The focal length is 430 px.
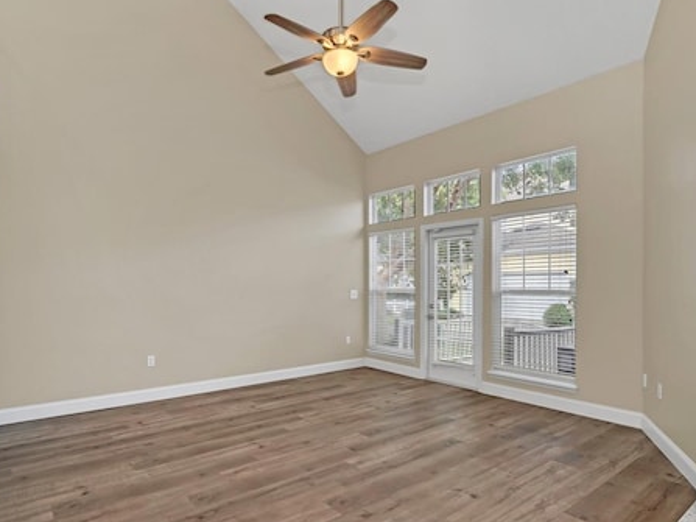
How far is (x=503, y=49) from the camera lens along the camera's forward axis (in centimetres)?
462

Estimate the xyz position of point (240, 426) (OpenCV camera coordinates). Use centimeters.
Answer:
(-102, 156, 394)

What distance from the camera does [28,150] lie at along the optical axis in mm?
4153

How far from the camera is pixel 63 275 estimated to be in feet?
14.0

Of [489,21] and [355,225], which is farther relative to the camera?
[355,225]

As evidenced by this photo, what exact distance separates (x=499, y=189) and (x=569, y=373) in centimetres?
222

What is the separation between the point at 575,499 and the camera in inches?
105

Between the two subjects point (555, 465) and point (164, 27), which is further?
point (164, 27)

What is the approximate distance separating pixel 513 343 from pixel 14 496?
473 centimetres

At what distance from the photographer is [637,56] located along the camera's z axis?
4156 mm

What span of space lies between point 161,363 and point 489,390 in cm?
388

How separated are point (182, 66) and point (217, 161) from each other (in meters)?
1.15

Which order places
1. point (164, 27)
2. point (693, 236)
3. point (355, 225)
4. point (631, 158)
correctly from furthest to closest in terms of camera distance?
point (355, 225) > point (164, 27) > point (631, 158) > point (693, 236)

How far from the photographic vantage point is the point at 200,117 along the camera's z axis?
528 centimetres

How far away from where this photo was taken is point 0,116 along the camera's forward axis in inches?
159

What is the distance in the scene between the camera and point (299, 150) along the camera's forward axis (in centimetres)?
620

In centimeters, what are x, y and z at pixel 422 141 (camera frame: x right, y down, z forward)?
(104, -166, 615)

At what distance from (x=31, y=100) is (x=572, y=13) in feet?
17.0

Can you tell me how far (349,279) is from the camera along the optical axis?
6.73 metres

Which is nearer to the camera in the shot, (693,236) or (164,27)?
(693,236)

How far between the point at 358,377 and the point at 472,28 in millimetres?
4427

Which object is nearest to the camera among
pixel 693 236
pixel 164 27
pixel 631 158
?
pixel 693 236

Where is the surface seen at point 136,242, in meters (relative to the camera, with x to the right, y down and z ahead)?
(-2.37, -0.20, 4.72)
